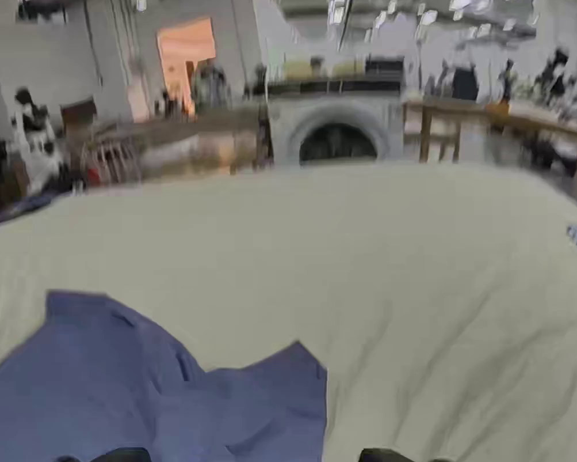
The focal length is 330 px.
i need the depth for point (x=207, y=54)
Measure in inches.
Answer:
around 228.8in
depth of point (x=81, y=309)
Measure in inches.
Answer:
around 16.5in
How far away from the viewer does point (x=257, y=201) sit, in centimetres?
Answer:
around 76.7cm
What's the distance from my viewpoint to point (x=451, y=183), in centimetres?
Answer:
around 81.6cm
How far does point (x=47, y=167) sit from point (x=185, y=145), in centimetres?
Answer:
around 248.9cm
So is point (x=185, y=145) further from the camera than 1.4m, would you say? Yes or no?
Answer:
yes
